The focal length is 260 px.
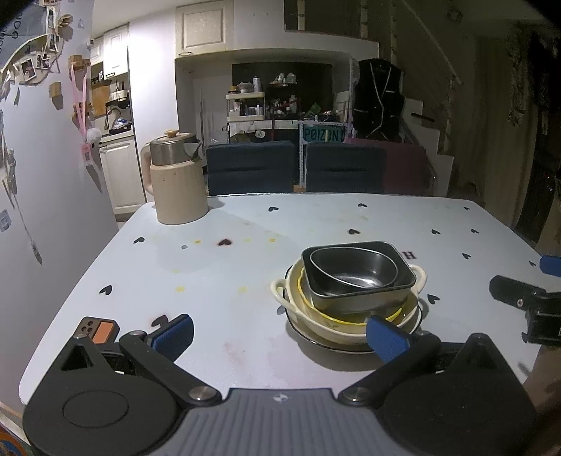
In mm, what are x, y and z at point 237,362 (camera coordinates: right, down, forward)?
(-54, 133, 312)

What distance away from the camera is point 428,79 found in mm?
1649

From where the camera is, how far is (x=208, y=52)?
4.963 feet

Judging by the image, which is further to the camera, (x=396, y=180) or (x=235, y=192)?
(x=396, y=180)

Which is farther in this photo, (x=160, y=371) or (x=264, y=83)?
(x=264, y=83)

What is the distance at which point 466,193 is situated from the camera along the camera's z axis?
8.060 ft

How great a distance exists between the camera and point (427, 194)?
7.512 ft

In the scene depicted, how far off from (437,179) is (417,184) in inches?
15.26

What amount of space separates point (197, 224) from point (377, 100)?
1.909 m

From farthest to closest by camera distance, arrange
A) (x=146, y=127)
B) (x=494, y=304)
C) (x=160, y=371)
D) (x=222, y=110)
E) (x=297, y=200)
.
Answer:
1. (x=222, y=110)
2. (x=146, y=127)
3. (x=297, y=200)
4. (x=494, y=304)
5. (x=160, y=371)

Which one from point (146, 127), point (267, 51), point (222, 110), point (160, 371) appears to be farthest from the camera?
point (222, 110)

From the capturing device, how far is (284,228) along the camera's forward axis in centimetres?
60.1

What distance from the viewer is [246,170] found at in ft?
3.499

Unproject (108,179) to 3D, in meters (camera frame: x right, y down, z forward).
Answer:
(-1.682, -0.763, 2.090)

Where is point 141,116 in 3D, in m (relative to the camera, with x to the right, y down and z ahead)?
(-1.172, -1.194, 1.769)

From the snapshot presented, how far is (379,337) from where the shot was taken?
4.60 inches

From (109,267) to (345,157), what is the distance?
0.970 metres

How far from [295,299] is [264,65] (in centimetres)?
243.5

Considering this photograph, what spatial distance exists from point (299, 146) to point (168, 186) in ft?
5.644

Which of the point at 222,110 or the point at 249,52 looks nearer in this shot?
the point at 249,52

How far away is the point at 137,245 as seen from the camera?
1.807 ft

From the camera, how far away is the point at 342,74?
5.981 feet

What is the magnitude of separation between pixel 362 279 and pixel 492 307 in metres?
0.283
